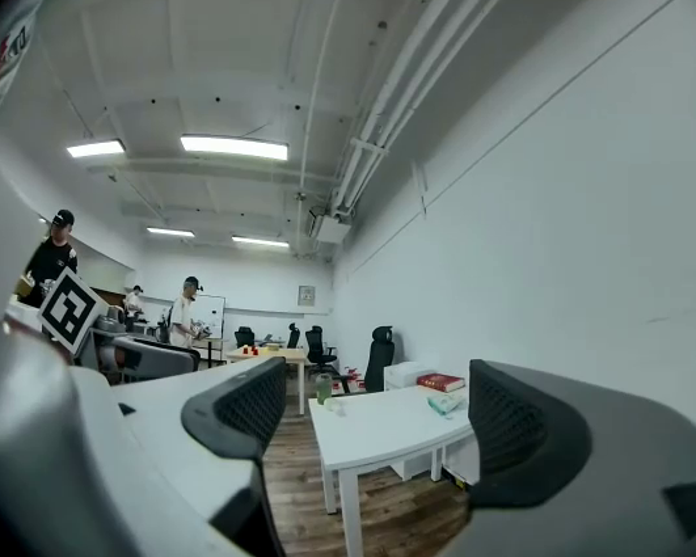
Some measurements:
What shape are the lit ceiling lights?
The ceiling lights are long rectangles.
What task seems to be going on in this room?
People appear to be standing and working at tables with their hands, though the exact task isn't clear.
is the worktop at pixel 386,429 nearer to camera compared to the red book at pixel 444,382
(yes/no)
yes
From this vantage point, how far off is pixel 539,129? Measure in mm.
572
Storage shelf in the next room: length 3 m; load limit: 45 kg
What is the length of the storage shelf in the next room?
3 m
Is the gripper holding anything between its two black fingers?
No, the gripper's fingers are open and holding nothing.
